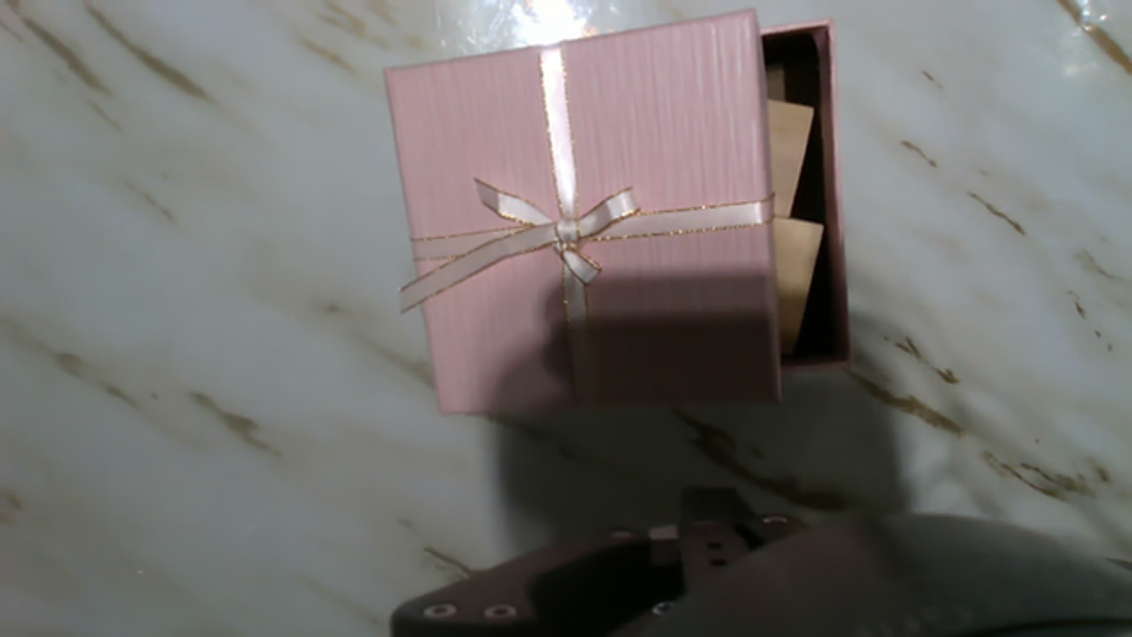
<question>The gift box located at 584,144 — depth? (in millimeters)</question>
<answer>316 mm.</answer>
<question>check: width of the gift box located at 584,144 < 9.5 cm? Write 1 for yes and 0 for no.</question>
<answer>0</answer>
